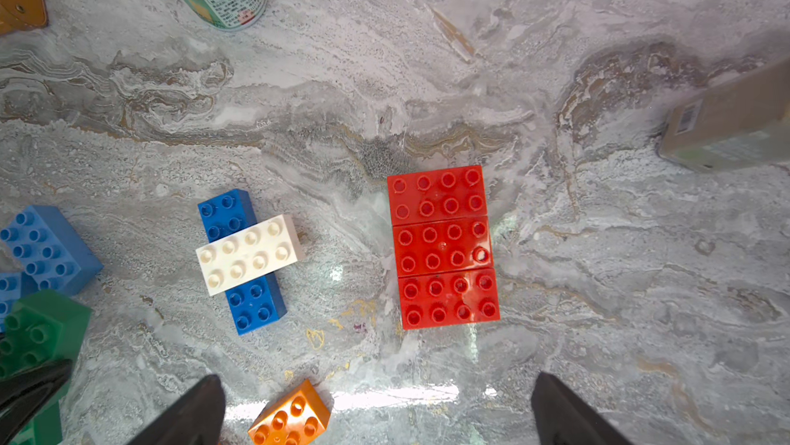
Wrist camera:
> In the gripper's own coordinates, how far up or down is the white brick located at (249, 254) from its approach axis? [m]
down: 0.031
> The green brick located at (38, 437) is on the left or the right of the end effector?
left
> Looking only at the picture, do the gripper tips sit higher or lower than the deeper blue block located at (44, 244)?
Lower.
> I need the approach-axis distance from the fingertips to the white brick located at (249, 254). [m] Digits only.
0.116
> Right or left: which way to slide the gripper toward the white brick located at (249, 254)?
left
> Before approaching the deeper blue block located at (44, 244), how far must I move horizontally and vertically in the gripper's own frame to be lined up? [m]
left: 0.251, down: 0.040
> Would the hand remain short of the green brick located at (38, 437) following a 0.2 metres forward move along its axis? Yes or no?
No.
